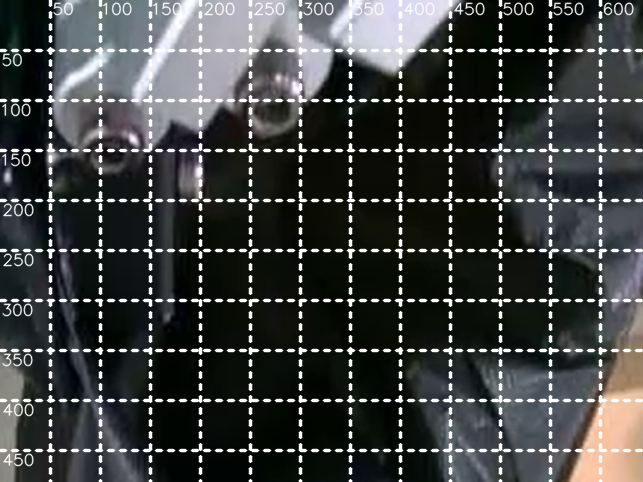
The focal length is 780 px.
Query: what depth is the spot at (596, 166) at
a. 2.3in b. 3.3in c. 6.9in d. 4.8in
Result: c
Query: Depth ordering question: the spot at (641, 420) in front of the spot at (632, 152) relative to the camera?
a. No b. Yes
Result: a
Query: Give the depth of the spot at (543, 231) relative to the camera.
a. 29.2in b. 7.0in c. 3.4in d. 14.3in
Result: b
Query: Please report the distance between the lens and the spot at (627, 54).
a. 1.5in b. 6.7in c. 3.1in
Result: b
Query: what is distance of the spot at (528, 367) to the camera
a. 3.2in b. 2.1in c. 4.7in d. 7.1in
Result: d
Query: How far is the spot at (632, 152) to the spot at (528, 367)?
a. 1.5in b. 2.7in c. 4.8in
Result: a
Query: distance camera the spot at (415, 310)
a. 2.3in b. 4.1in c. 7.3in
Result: c
